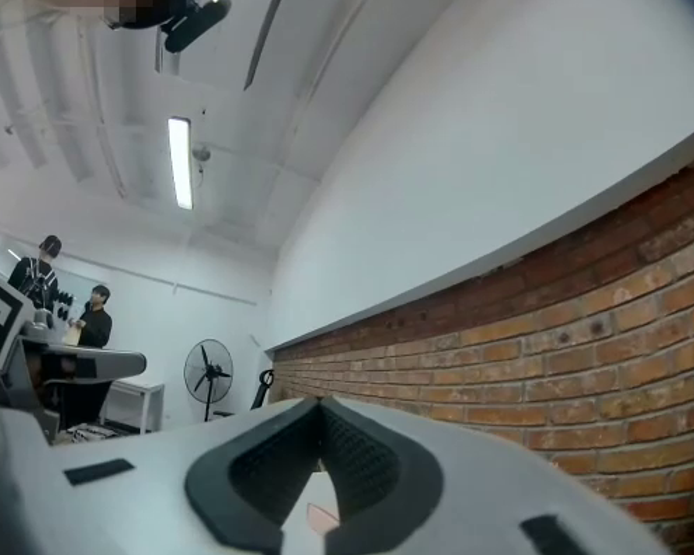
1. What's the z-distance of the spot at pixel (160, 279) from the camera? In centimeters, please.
I'd estimate 235.2 centimeters.
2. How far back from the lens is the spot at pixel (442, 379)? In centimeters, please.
About 63.3 centimeters from the camera.
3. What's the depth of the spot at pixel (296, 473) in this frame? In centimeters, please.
The spot at pixel (296, 473) sits about 7.3 centimeters away.
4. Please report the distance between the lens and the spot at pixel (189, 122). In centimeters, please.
Roughly 125.3 centimeters from the viewpoint.
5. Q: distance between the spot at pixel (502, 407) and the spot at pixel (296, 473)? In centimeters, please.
My estimate is 62.4 centimeters.
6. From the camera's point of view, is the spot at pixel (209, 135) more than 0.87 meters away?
yes
